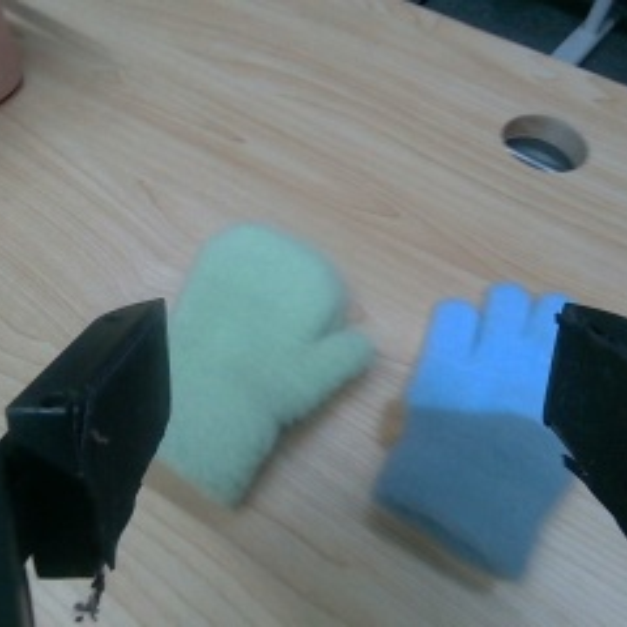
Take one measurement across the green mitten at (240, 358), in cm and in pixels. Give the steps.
True size ~ 7.1 cm
Opposite edges: (179, 300), (303, 417)
Size in pixels = sqrt((303 - 179)**2 + (417 - 300)**2) = 170 px
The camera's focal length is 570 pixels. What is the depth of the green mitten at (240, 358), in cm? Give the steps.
Depth = focal length * true size / size in pixels = 570 * 7.1 / 170 = 23.8 cm
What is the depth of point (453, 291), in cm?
26.7
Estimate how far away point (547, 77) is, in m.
0.363
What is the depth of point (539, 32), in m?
1.484
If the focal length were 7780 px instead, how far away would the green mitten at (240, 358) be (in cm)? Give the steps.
Depth = focal length * true size / size in pixels = 7780 * 7.1 / 170 = 324.9 cm
